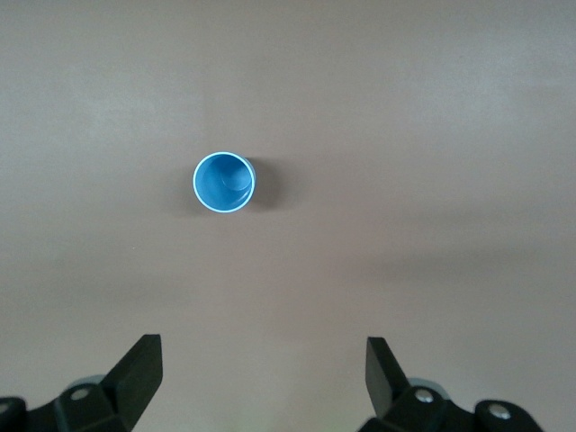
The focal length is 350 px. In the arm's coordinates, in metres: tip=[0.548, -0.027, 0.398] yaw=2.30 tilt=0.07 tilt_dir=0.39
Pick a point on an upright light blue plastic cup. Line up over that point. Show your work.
Upright light blue plastic cup: pixel (225, 183)
Going straight down, the gripper lands at: (286, 209)
Offset right in the picture ≈ -0.095 m
Offset up in the picture ≈ 0.044 m
Picture right, in the arm's axes = (cos(yaw), sin(yaw)) = (cos(2.30), sin(2.30)) = (-0.666, 0.746)
Picture up, in the arm's axes = (-sin(yaw), cos(yaw)) = (-0.746, -0.666)
Move = offset right × picture right + offset up × picture up = -0.095 × (-0.666, 0.746) + 0.044 × (-0.746, -0.666) = (0.030, -0.100) m
Goal = tip + move = (0.548, -0.027) + (0.030, -0.100) = (0.578, -0.127) m
Length of the move = √(0.030² + (-0.100)²) = 0.104 m
Lined up before moving (within 0.02 m)? 0.104 ≥ 0.02, so no
